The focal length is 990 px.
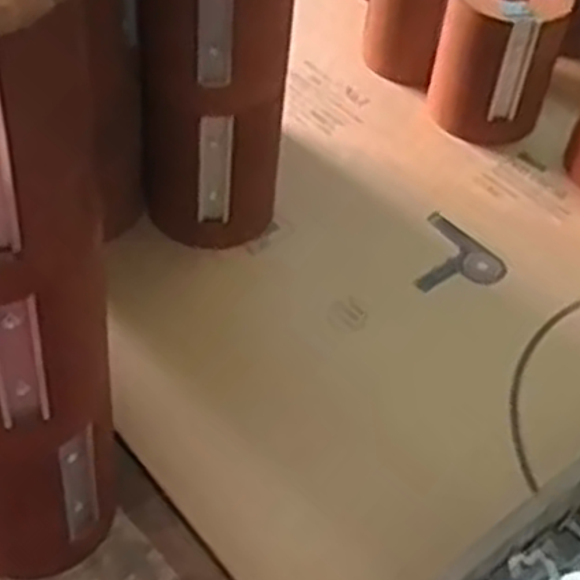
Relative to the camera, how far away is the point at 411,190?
2.131 feet

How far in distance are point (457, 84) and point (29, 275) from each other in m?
0.43

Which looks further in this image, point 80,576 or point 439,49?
point 439,49

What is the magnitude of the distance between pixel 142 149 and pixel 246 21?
11.0 centimetres

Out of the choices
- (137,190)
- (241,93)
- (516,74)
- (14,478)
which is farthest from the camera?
(516,74)

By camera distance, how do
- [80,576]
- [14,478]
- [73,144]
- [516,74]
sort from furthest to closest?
[516,74], [80,576], [14,478], [73,144]

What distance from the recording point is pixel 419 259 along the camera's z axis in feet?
1.99

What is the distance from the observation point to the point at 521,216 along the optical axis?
2.118 feet

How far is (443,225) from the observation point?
24.83 inches

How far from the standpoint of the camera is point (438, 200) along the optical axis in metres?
0.65

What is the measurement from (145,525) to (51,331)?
174 mm

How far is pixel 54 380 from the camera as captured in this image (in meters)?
0.38

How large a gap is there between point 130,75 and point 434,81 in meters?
0.26

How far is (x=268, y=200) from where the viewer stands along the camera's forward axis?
60.7 centimetres

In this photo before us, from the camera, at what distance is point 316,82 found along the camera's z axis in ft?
2.37

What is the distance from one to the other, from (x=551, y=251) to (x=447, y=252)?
0.07m

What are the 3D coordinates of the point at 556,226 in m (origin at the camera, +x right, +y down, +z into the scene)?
(0.171, -0.041, 0.643)

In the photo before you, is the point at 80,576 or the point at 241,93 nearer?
the point at 80,576

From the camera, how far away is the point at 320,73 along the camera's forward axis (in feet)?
2.40

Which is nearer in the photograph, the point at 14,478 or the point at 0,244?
the point at 0,244

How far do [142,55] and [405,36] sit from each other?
0.25m

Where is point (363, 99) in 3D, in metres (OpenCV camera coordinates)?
(0.053, -0.140, 0.722)

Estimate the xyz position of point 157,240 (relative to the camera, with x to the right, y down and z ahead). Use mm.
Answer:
(-82, -31, 611)
